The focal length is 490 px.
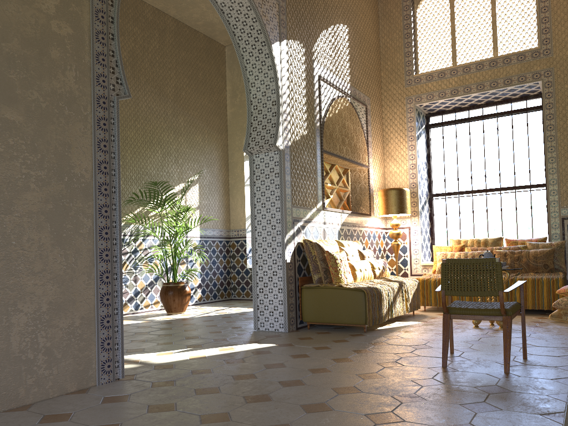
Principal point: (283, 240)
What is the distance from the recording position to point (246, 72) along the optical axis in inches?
340

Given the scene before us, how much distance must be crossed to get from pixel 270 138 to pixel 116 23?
339cm

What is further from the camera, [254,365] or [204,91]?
[204,91]

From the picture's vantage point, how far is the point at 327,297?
829cm

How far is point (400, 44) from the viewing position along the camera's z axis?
40.9ft

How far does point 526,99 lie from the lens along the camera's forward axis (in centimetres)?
1183

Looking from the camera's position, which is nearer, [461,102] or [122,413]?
[122,413]

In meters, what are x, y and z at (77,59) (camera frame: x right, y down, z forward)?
(-2.13, -1.87, 5.09)

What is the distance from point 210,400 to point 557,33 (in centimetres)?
1079

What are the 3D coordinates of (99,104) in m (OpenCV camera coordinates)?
(-1.99, -1.47, 5.27)

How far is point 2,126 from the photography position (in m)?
4.40

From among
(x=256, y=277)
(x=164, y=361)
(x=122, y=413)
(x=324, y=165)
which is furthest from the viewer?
(x=324, y=165)

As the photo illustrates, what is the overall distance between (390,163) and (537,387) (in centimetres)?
870

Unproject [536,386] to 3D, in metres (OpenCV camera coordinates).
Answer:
(2.36, 1.36, 4.59)

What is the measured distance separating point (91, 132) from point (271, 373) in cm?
323

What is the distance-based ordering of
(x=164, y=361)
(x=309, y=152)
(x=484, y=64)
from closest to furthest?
1. (x=164, y=361)
2. (x=309, y=152)
3. (x=484, y=64)

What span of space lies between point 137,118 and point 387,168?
646 cm

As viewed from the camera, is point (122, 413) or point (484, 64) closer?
point (122, 413)

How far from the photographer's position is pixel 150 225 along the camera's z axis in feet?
38.6

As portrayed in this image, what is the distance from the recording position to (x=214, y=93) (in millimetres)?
14946

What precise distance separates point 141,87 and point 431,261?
8.73 m

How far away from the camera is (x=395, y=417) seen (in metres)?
3.84

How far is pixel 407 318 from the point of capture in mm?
9728
